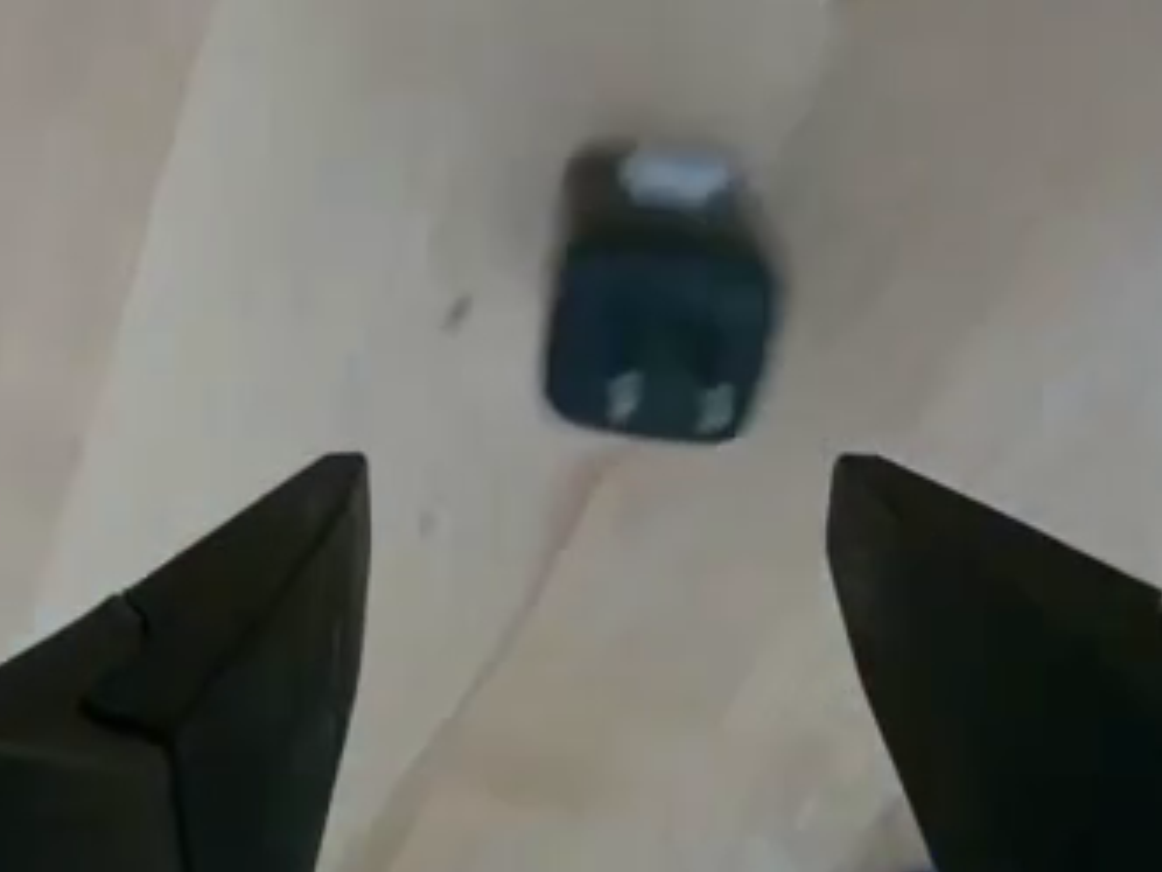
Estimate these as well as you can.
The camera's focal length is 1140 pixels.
Q1. Give me the width of the small black cube near (666, 285), please. Use mm.
A1. Just about 33 mm.

Q2. What's the z-distance of the small black cube near (666, 285) from the camera? Use mm.
A2. Depth: 164 mm.

